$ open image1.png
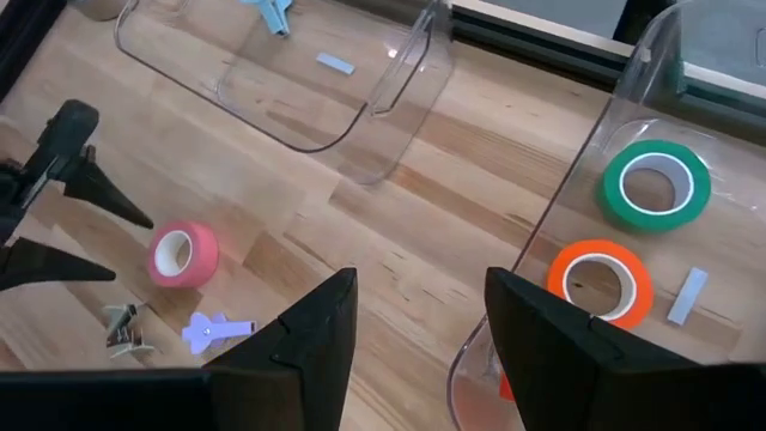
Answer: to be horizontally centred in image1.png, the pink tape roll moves right.
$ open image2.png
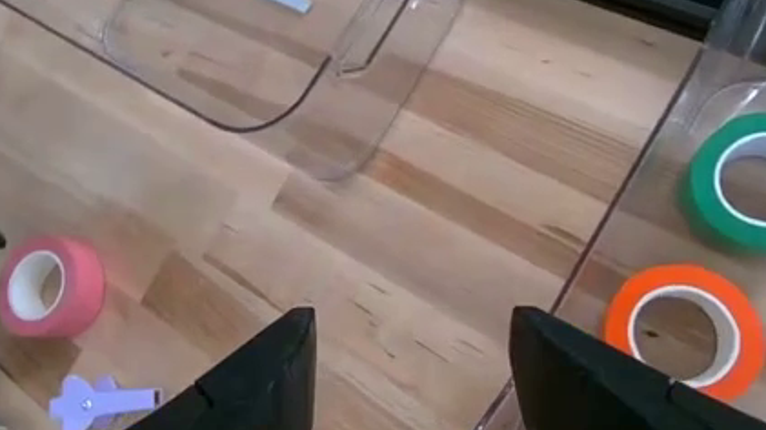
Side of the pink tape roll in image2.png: left.
